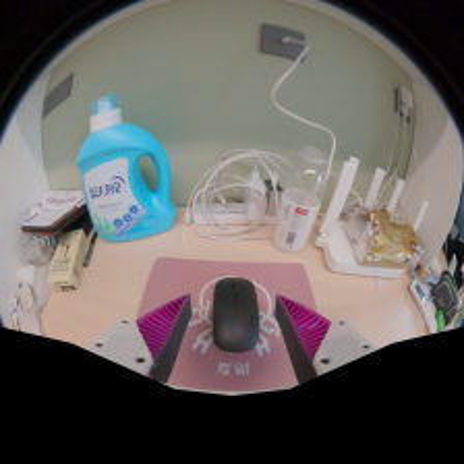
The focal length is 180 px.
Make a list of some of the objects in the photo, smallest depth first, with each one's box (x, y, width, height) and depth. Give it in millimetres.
pink mouse pad: [139, 259, 178, 135], 171 mm
black computer mouse: [213, 278, 46, 74], 222 mm
clear plastic bottle: [273, 147, 54, 106], 256 mm
blue detergent bottle: [77, 95, 99, 147], 272 mm
white wifi router: [315, 157, 114, 121], 286 mm
white power strip: [193, 203, 83, 23], 368 mm
coiled white cable: [184, 149, 110, 91], 386 mm

